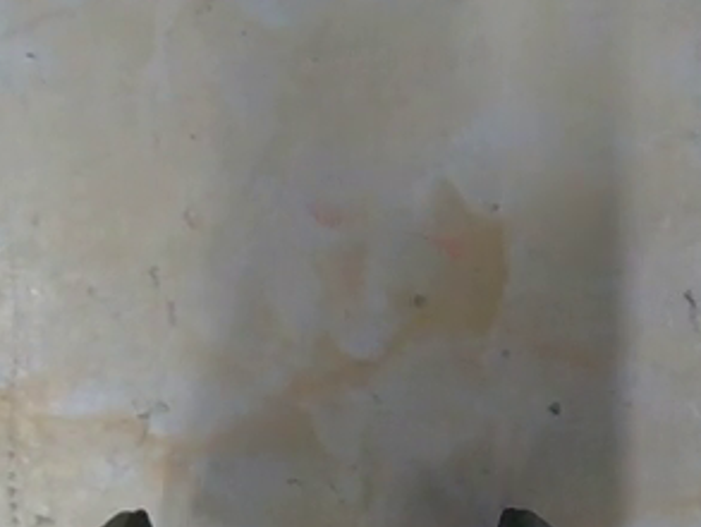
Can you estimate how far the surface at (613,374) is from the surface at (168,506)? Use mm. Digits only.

70

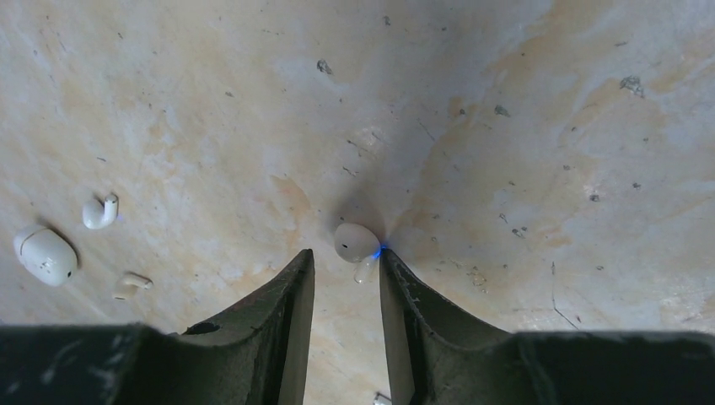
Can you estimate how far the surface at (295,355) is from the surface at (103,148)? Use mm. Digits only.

174

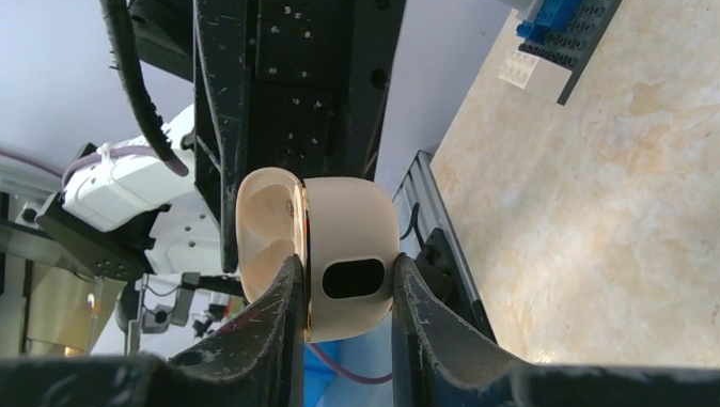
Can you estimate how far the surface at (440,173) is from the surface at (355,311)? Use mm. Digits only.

570

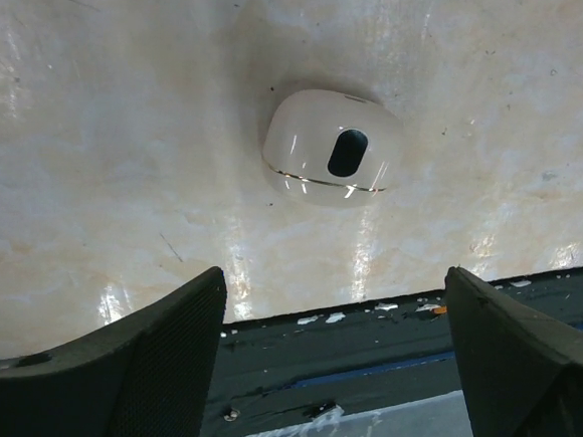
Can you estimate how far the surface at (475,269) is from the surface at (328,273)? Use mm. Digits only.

94

